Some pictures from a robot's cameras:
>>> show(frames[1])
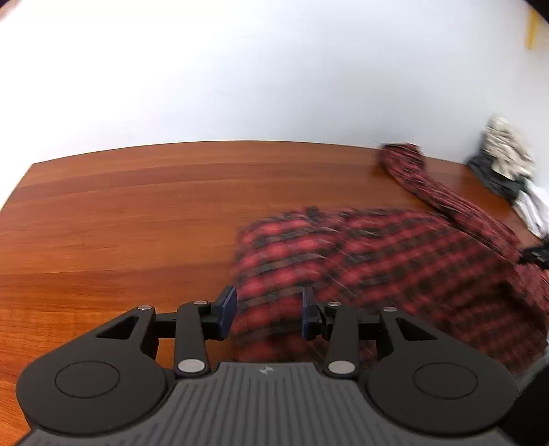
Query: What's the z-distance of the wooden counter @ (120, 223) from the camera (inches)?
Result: Depth: 16.3 inches.
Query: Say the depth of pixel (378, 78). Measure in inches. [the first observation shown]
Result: Pixel (378, 78) sits about 21.5 inches away.
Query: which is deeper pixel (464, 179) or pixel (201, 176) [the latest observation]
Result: Farther: pixel (464, 179)
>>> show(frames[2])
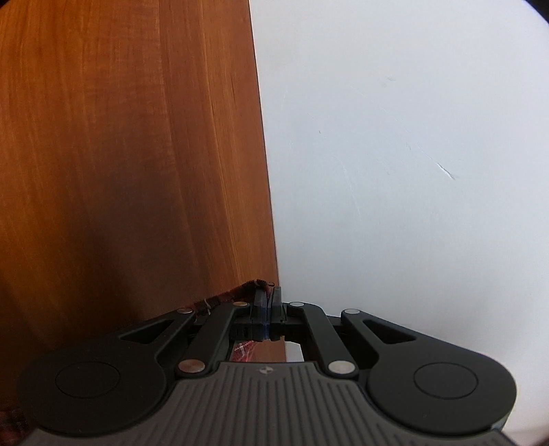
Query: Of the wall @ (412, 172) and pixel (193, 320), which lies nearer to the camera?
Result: Pixel (193, 320), I think.
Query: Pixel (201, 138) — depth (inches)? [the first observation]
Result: I'd say 22.4 inches.
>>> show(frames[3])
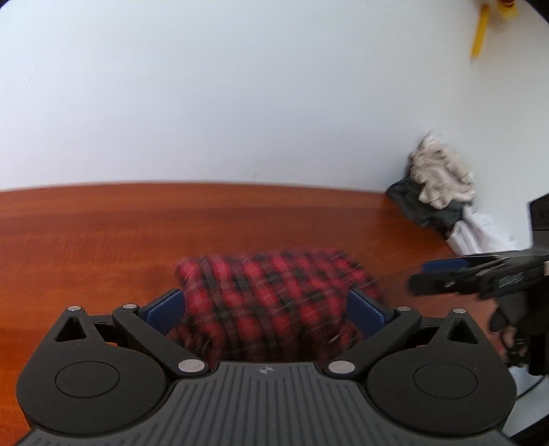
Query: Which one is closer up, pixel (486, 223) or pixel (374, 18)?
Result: Looks like pixel (374, 18).
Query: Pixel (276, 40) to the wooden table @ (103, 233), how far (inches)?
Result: approx 19.0 inches
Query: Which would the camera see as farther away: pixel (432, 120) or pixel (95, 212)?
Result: Pixel (432, 120) sits farther back.
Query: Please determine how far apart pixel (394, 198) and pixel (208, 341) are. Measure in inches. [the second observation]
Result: The distance is about 13.3 inches.
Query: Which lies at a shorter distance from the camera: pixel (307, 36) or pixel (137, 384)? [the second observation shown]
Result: Pixel (137, 384) is closer.
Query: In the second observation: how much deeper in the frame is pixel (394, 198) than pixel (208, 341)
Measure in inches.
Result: That's about 10.4 inches.
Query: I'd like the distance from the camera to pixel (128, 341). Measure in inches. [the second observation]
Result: 2.6 inches or so.
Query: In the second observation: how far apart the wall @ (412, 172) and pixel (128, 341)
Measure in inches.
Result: I get 14.0 inches.
